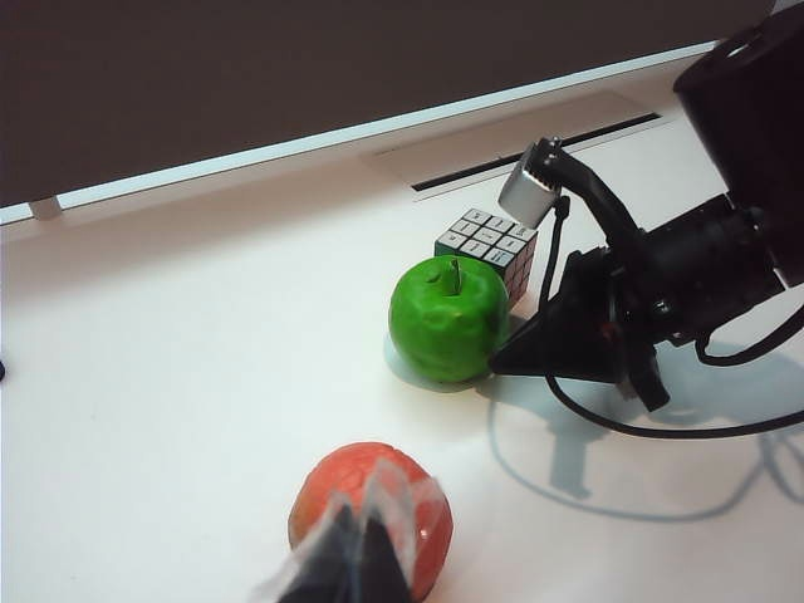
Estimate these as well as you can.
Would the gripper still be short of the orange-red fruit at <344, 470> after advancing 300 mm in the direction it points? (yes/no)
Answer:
No
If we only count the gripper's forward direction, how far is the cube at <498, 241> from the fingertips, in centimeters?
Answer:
31.9 cm
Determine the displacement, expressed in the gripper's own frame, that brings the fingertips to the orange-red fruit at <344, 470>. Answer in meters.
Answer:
Left by 0.022 m; down by 0.108 m; forward by 0.120 m
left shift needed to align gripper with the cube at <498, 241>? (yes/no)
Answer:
No
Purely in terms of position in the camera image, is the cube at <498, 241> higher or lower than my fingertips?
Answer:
Higher
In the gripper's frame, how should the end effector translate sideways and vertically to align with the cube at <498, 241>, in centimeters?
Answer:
Right by 6.8 cm; down by 8.2 cm
